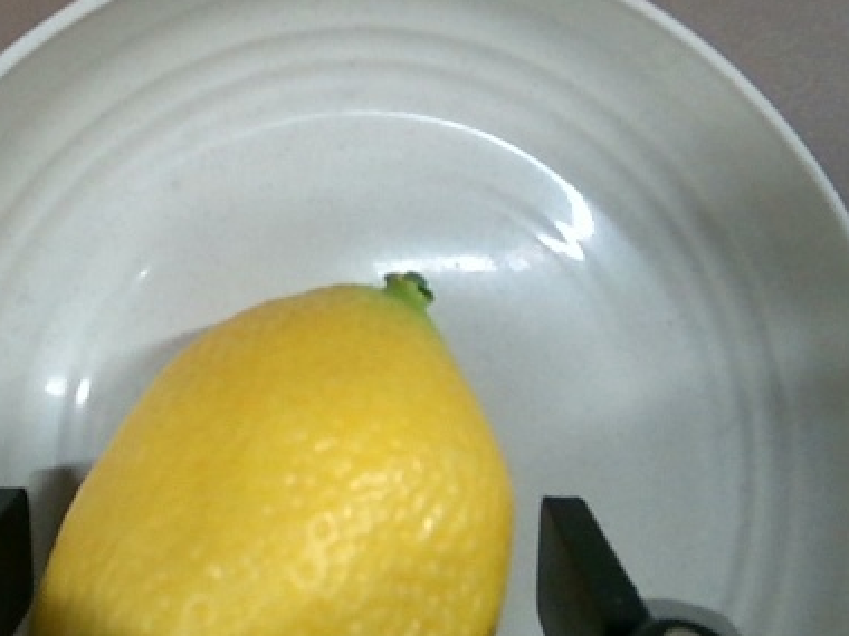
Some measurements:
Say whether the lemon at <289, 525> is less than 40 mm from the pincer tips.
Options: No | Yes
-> No
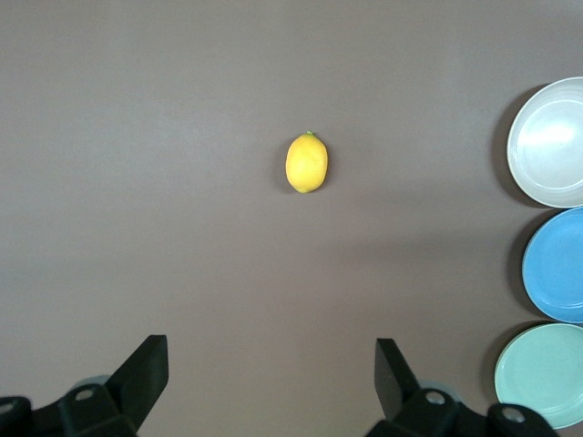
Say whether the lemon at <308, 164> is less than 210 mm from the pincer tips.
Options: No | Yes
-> No
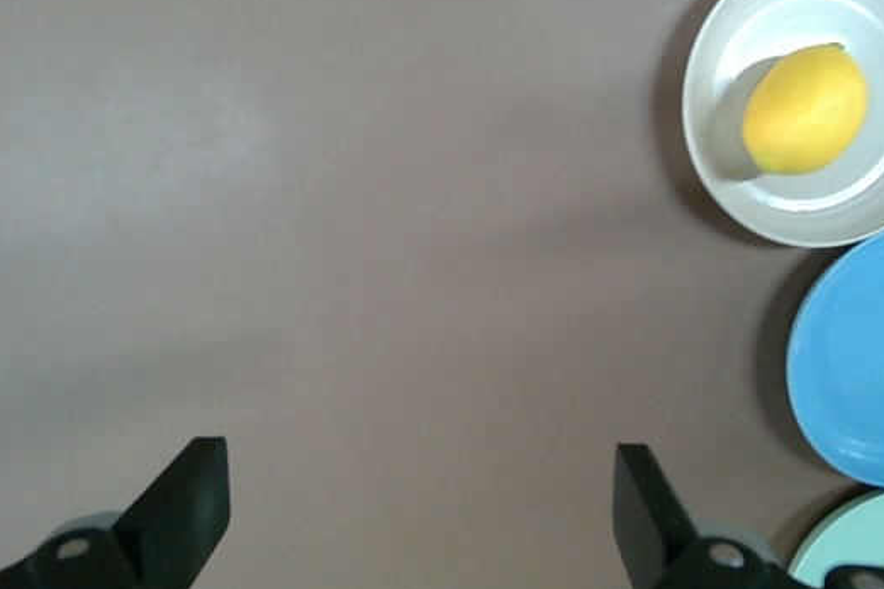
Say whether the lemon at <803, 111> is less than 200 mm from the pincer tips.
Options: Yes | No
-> No
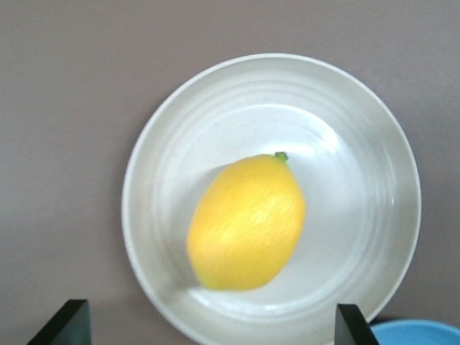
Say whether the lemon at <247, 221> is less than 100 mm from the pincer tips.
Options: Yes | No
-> Yes
